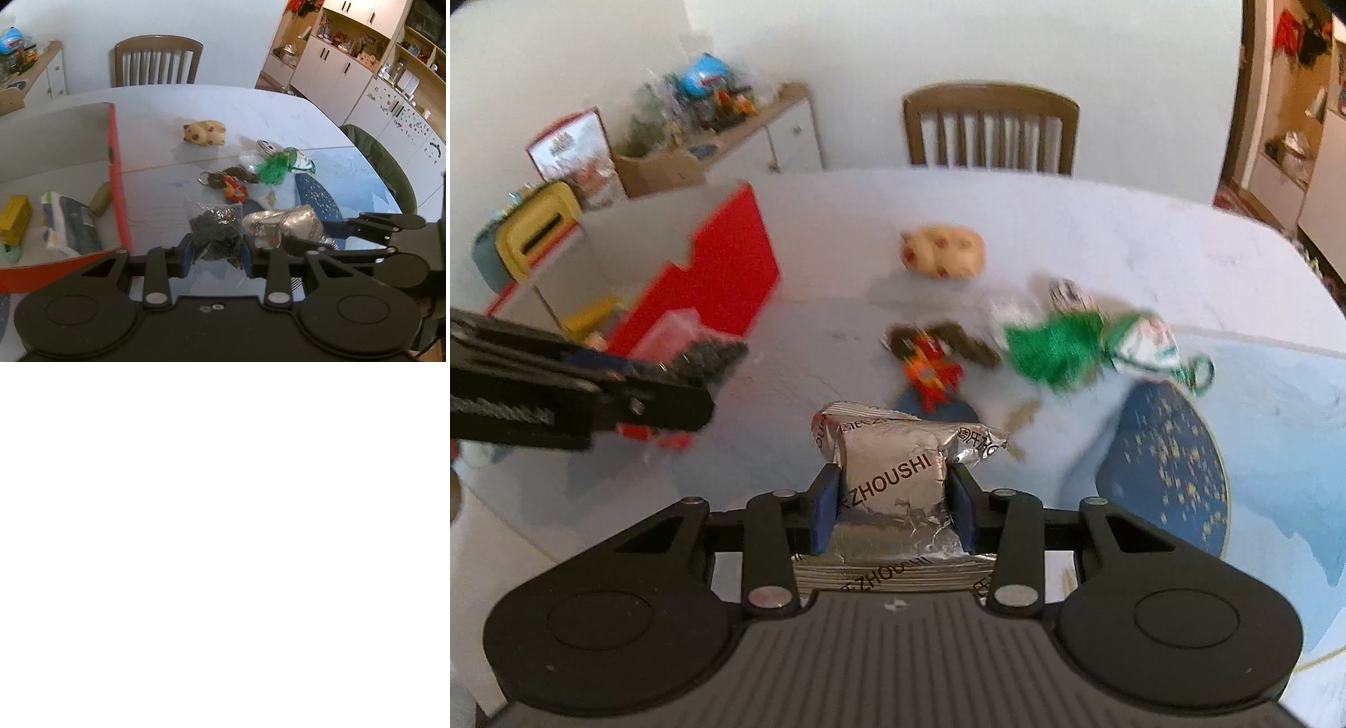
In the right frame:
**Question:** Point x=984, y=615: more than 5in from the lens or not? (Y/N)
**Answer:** N

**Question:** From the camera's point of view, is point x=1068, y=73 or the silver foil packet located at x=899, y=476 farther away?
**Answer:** point x=1068, y=73

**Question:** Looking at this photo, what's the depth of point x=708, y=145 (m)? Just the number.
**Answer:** 0.742

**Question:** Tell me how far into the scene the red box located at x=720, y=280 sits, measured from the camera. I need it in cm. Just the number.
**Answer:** 30.4

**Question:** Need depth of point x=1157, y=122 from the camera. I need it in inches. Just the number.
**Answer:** 34.0

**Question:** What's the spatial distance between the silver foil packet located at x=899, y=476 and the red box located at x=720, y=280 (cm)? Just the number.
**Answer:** 24.5

